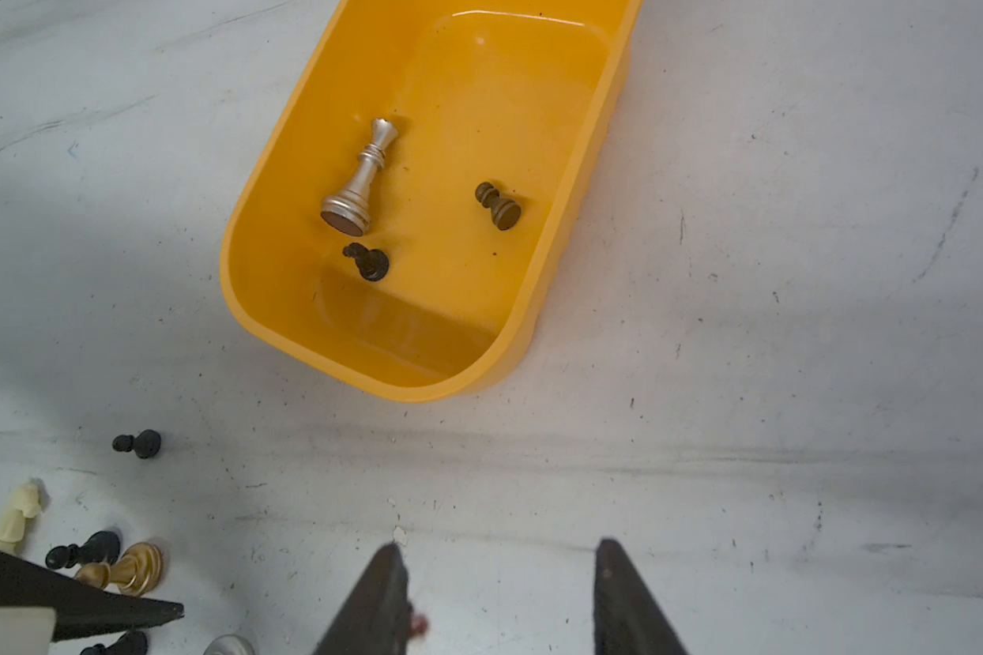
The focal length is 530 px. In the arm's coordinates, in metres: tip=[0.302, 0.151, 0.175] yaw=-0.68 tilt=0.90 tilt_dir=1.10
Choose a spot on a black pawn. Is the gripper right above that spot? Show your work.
Black pawn: at (122, 654)
Spot straight below the gripper: (585, 543)
Offset right in the image ≈ -0.235 m
Offset up in the image ≈ -0.053 m
Image right, in the arm's axes = (cos(yaw), sin(yaw)) = (cos(-0.68), sin(-0.68)) = (0.778, -0.629)
Image up, in the arm's axes = (-sin(yaw), cos(yaw)) = (0.629, 0.778)
Move = offset right × image right + offset up × image up = -0.235 × (0.778, -0.629) + (-0.053) × (0.629, 0.778) = (-0.216, 0.107) m
New position = tip + move = (0.302, 0.151) + (-0.216, 0.107) = (0.086, 0.258) m
Distance to move = √((-0.216)² + 0.107²) = 0.241 m
Lined up (within 0.02 m)? 0.241 ≥ 0.02, so no
